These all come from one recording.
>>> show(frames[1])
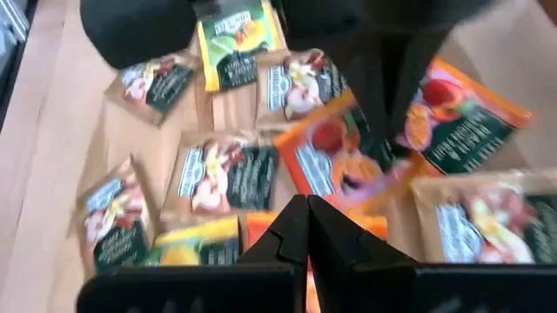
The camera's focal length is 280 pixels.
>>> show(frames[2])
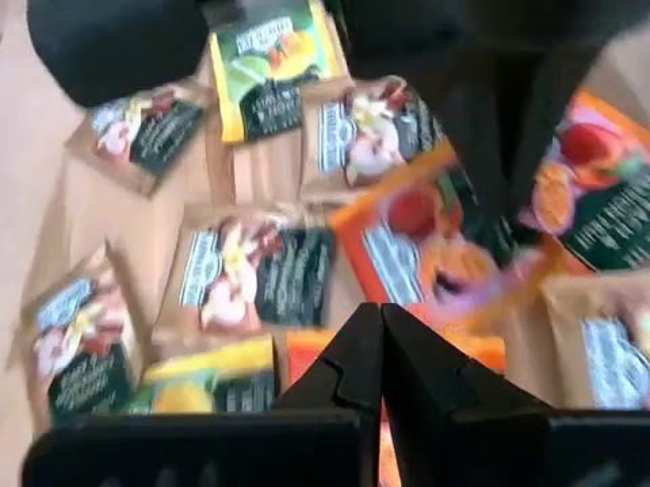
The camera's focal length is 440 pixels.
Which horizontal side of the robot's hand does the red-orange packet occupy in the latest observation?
Right.
